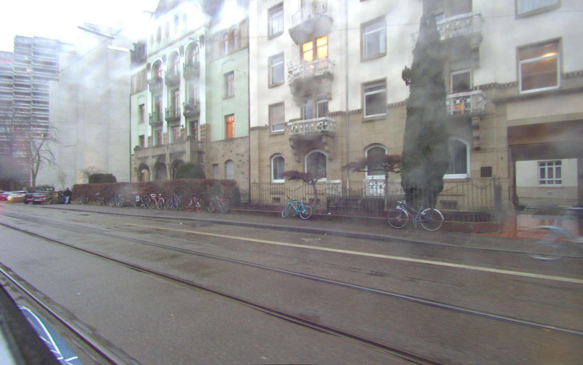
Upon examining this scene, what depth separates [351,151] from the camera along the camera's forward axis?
1834cm

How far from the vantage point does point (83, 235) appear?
403 inches

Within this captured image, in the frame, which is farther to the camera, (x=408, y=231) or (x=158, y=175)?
(x=158, y=175)

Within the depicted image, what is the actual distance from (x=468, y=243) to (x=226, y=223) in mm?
8732

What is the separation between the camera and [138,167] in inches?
1204

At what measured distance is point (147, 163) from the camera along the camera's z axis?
1157 inches

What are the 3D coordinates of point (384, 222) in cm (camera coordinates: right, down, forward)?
(347, 141, 1081)

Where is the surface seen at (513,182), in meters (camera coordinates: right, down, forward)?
(10.50, 0.03, 14.04)

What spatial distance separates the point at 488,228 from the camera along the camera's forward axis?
9183 mm

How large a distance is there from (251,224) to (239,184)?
483 inches

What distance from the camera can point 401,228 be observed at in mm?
10233

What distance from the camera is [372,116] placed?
700 inches

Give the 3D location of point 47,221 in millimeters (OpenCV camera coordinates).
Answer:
(-11791, 1920, 14922)

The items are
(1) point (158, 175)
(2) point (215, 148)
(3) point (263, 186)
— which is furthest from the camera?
(1) point (158, 175)

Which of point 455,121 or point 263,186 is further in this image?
point 263,186

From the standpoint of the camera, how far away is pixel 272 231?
36.0 ft

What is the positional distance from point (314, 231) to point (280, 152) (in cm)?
1208

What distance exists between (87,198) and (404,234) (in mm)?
29312

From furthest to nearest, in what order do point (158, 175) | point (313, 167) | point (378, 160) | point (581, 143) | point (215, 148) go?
point (158, 175) → point (215, 148) → point (313, 167) → point (581, 143) → point (378, 160)

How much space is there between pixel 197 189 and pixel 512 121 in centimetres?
1703

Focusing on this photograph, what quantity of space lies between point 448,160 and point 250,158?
51.1 feet

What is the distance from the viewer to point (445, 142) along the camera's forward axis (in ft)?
34.0

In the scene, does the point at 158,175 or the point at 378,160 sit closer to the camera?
the point at 378,160
